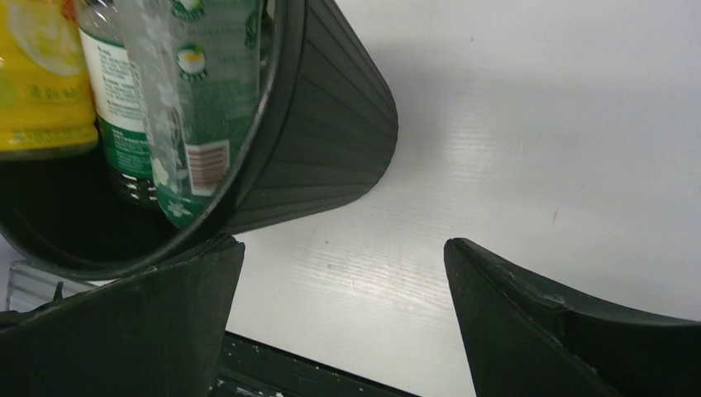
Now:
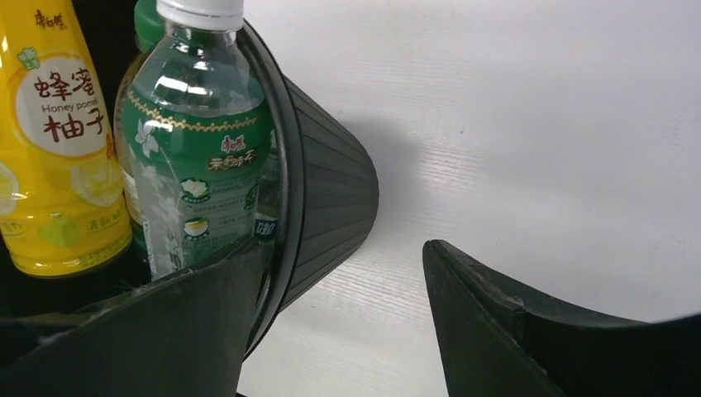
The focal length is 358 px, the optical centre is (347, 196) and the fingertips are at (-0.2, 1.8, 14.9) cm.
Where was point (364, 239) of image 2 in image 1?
[375, 183]
